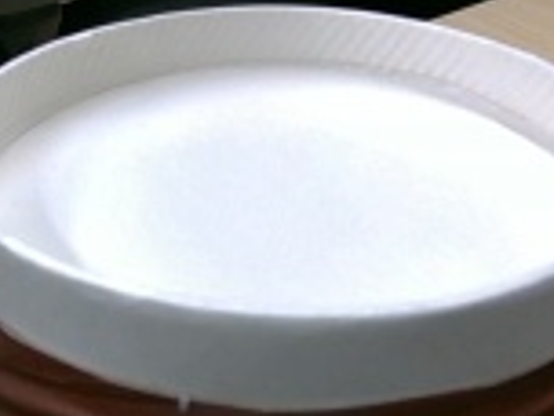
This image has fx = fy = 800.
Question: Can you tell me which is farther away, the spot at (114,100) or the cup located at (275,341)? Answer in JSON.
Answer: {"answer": "spot at (114,100)"}

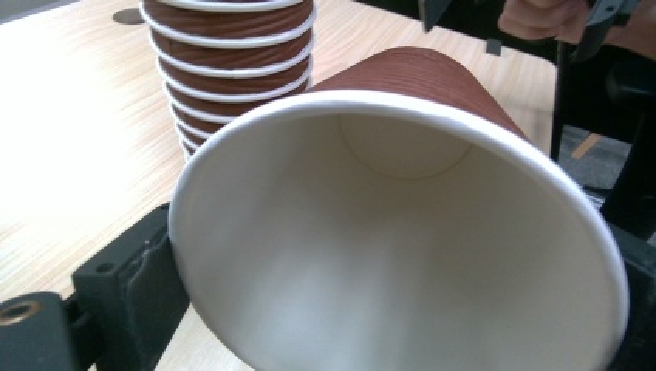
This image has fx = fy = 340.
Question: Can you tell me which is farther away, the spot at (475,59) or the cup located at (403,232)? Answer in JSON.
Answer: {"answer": "spot at (475,59)"}

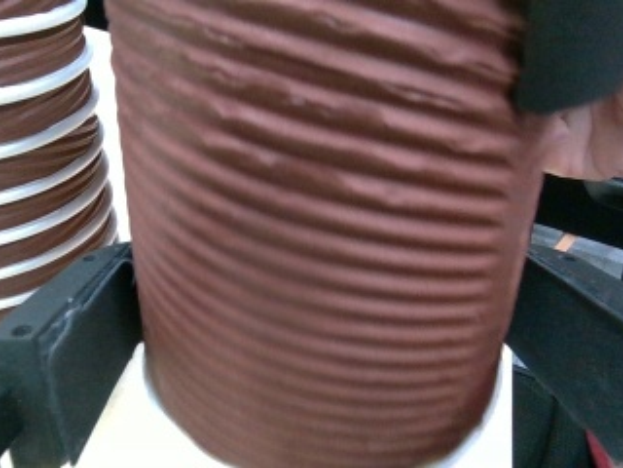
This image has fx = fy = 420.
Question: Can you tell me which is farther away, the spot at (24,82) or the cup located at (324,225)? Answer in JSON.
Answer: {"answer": "spot at (24,82)"}

